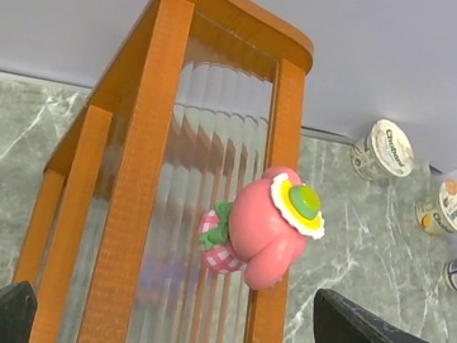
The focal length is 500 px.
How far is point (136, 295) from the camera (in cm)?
23.1
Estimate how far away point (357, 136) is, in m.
0.794
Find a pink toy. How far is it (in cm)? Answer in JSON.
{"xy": [261, 230], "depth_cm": 21.3}
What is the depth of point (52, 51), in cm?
54.1
